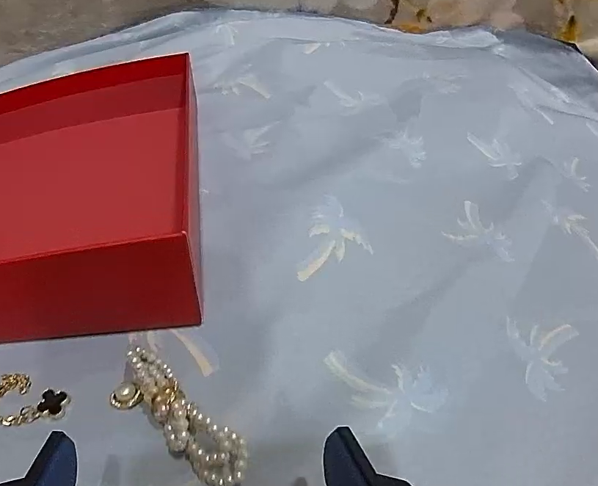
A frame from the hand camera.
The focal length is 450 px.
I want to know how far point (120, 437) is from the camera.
Maybe 0.147 meters.

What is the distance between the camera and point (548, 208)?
Maybe 0.277 meters.

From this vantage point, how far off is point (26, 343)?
Around 0.178 meters.

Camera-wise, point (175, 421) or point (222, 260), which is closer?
The closer one is point (175, 421).

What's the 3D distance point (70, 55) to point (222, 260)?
The distance is about 0.372 meters.

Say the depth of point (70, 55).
0.435 meters from the camera.

